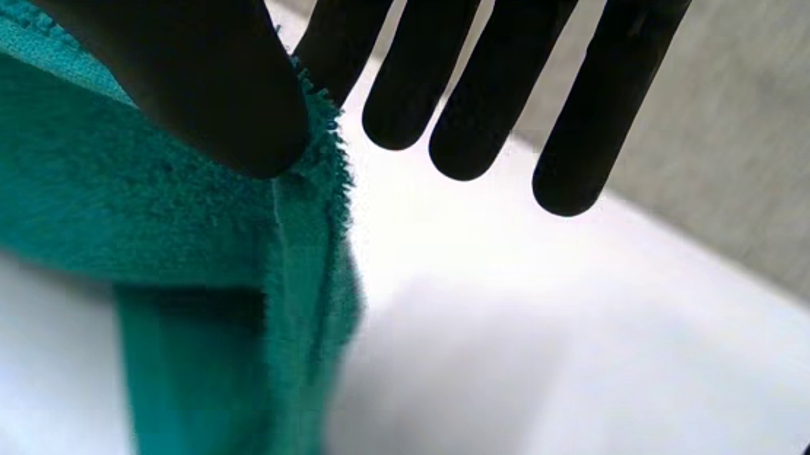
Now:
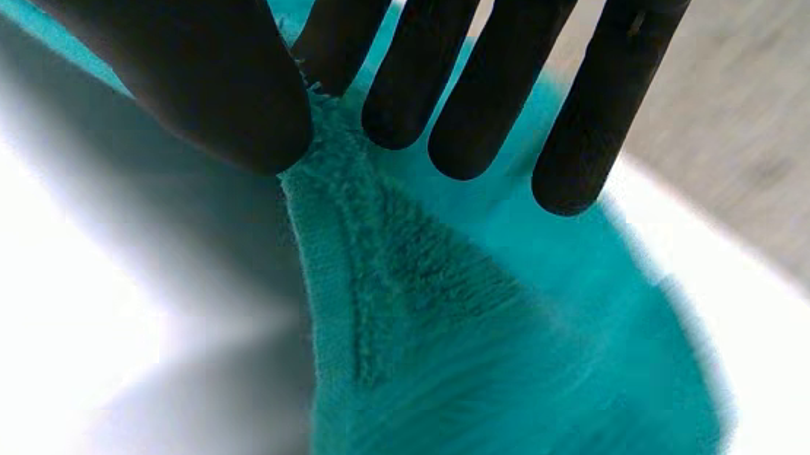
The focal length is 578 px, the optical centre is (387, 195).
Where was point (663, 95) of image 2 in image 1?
hidden
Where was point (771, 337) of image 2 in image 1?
[602, 273]
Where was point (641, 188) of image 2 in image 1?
hidden
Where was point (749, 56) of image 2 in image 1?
hidden
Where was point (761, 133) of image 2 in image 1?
hidden
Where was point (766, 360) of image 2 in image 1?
[593, 300]
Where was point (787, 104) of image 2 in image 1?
hidden
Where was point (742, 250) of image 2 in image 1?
hidden
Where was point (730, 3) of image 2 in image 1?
out of view
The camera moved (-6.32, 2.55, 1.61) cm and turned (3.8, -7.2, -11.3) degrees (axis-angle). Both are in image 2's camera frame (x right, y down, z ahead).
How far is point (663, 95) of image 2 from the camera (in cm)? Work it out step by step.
Match in image 1: hidden, so can't triangulate
Depth by eye ≈ 59.3 cm
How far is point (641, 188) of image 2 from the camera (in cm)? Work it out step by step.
Match in image 1: hidden, so can't triangulate
Depth by eye ≈ 56.3 cm
